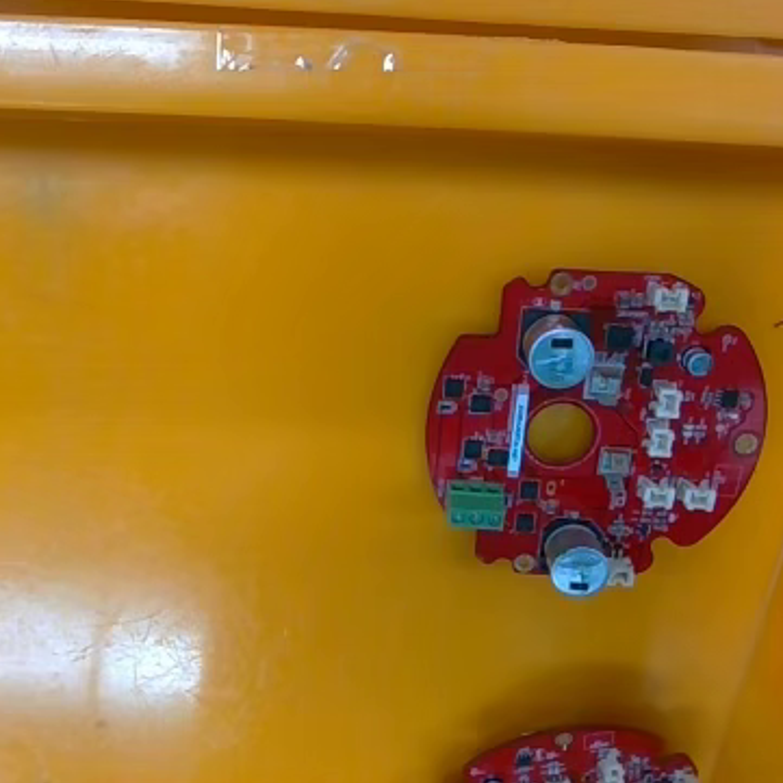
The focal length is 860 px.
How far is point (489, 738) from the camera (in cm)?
29.2
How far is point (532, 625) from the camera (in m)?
0.273
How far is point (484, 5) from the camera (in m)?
0.145
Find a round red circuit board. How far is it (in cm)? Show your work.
Location: (673, 424)
Edge pixels: (475, 548), (701, 311)
Apparent size = sqrt((701 - 475)^2 + (548 - 311)^2) = 327 px
Actual size: about 9.0 cm
Depth = focal length * actual size / apparent size = 860 * 9.0 / 327 = 23.7 cm
